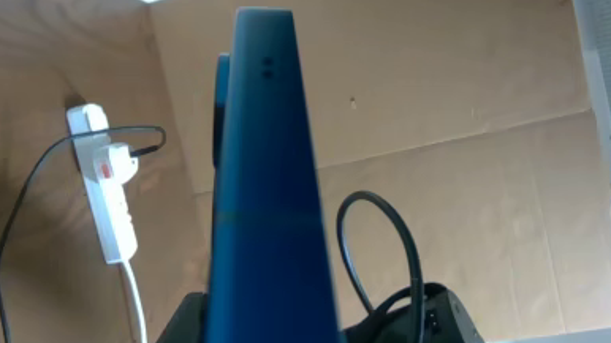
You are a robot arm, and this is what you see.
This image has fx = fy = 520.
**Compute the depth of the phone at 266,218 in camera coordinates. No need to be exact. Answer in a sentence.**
The camera is 0.08 m from the phone at 266,218.

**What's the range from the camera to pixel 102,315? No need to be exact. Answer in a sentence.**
The camera is 0.60 m from pixel 102,315.

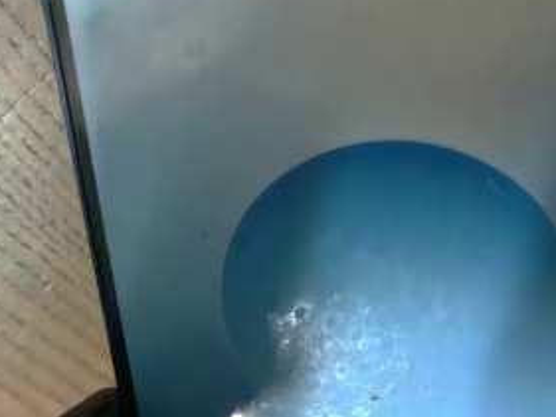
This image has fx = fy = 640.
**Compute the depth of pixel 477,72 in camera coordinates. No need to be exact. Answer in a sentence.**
The camera is 0.07 m from pixel 477,72.

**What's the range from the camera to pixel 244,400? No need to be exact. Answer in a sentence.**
The camera is 0.09 m from pixel 244,400.

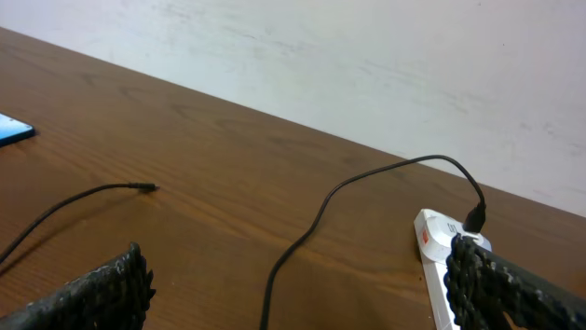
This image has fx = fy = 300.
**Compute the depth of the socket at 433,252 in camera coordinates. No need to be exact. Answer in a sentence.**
The camera is 0.33 m from the socket at 433,252.

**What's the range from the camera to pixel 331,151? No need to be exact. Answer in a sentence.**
The camera is 0.54 m from pixel 331,151.

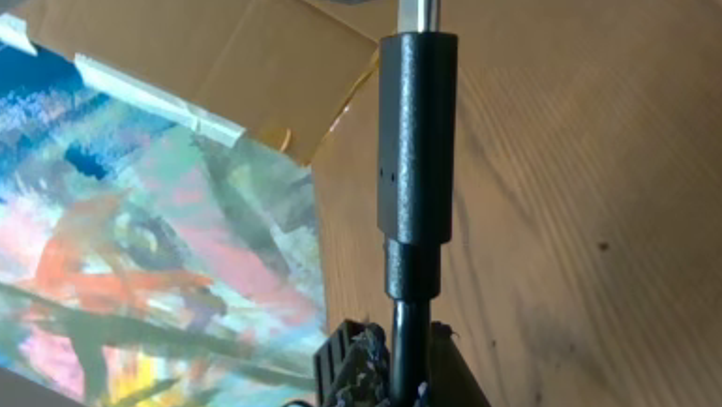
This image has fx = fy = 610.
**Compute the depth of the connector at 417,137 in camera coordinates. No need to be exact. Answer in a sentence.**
The camera is 0.08 m from the connector at 417,137.

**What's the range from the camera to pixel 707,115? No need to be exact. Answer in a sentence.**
The camera is 0.34 m from pixel 707,115.

